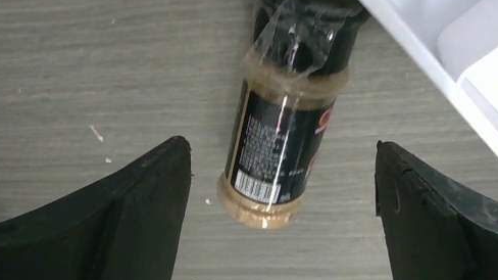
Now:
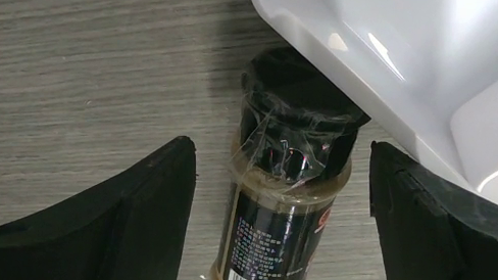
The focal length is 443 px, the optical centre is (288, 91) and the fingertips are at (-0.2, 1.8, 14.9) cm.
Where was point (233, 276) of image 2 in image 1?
[240, 178]
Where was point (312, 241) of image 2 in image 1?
[314, 143]
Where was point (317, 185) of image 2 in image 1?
[320, 81]
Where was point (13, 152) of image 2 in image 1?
[40, 72]
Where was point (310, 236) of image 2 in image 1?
[312, 137]
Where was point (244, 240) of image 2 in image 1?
[252, 138]
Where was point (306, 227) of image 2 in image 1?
[308, 125]
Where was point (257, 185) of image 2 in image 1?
[266, 80]
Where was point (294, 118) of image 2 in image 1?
[302, 8]
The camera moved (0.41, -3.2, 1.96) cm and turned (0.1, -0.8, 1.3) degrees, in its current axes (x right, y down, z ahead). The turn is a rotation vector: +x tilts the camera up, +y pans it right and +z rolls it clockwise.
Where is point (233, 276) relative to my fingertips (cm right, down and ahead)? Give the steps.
Same point in image 1: (240, 178)
Lens distortion: small
With the camera's turn undone = (240, 178) rotated by (-0.1, 0.8, -1.3) degrees = (248, 180)
Parallax in y = 180 − 276 = -96 px
Pixels from centre = 180 − 91 = 89 px
Depth = (focal length × move down − pixels from centre × move ahead) ÷ parallax = (443 × (-3.2) − 89 × 1.96) ÷ (-96) = (-1417.6 − 174.44) ÷ (-96) = -1592.04 ÷ (-96) = 16.6 cm
Right of the camera = (x − centre x) × depth ÷ focal length = (233 − 288) × 16.6 ÷ 443 = -2.1 cm
Down from the camera = (y − centre y) × depth ÷ focal length = (276 − 91) × 16.6 ÷ 443 = 6.9 cm
Offset = (right, down, depth) − fingertips = (-2.1, 6.9, 16.6) − (-0.2, 1.8, 14.9) = (-1.9, 5.1, 1.7) cm
Between the fingers? no
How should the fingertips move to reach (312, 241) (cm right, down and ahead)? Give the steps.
Same point in image 1: (314, 143)
Lens distortion: small
With the camera's turn undone = (314, 143) rotated by (-0.1, 0.8, -1.3) degrees = (321, 143)
Parallax in y = 143 − 241 = -98 px
Pixels from centre = 143 − 91 = 52 px
Depth = (focal length × move down − pixels from centre × move ahead) ÷ parallax = (443 × (-3.2) − 52 × 1.96) ÷ (-98) = (-1417.6 − 101.92) ÷ (-98) = -1519.52 ÷ (-98) = 15.5 cm
Right of the camera = (x − centre x) × depth ÷ focal length = (312 − 288) × 15.5 ÷ 443 = 0.8 cm
Down from the camera = (y − centre y) × depth ÷ focal length = (241 − 91) × 15.5 ÷ 443 = 5.2 cm
Offset = (right, down, depth) − fingertips = (0.8, 5.2, 15.5) − (-0.2, 1.8, 14.9) = (1.0, 3.4, 0.6) cm
Between the fingers? no
